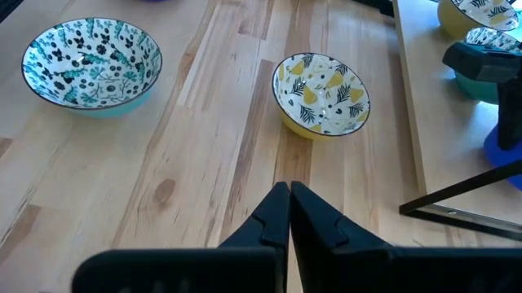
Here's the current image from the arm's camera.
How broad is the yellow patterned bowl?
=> It's about 10.4 centimetres across.
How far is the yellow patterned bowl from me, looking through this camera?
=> Roughly 35.8 centimetres from the viewpoint.
